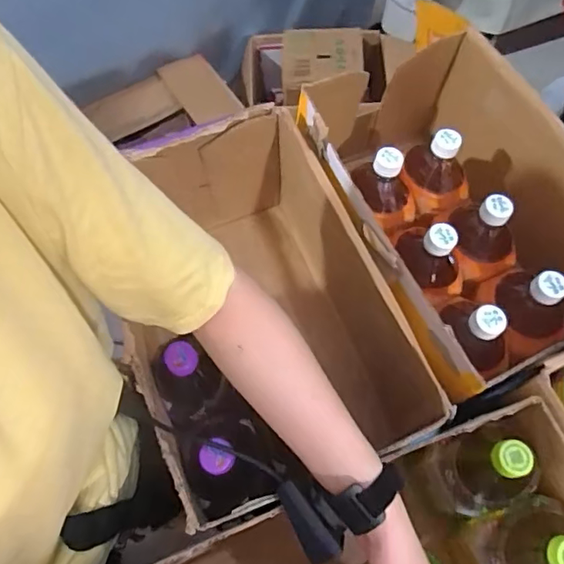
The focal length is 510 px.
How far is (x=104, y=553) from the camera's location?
0.464 meters

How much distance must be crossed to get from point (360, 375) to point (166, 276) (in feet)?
1.280

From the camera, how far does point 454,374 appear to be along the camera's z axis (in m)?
0.500

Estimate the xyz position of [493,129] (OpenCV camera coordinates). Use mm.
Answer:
(278, -201, 663)

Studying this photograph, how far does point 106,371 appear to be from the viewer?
1.082ft

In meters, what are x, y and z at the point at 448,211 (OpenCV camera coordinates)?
(0.200, -0.085, 0.608)

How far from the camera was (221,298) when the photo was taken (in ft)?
1.226

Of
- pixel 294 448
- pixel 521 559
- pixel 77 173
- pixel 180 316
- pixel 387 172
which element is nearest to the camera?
pixel 77 173

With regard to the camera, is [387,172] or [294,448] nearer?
[294,448]

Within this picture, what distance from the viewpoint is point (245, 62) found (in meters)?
1.616

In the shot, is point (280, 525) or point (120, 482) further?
point (280, 525)

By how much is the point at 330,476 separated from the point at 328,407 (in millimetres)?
53

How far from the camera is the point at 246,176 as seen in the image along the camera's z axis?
2.253 ft

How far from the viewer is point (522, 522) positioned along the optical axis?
0.471 metres

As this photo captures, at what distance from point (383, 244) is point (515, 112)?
26.6cm

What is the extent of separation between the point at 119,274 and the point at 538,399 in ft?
1.239

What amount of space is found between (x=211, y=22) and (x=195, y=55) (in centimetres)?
10.0

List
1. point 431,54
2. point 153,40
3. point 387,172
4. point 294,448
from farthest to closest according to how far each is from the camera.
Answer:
point 153,40
point 431,54
point 387,172
point 294,448

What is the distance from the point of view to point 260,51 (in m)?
1.548

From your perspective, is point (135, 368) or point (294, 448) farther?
point (135, 368)

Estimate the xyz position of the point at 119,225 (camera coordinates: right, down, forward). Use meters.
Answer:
(-0.093, -0.032, 0.290)

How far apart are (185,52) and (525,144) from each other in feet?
3.527

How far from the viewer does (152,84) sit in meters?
1.361
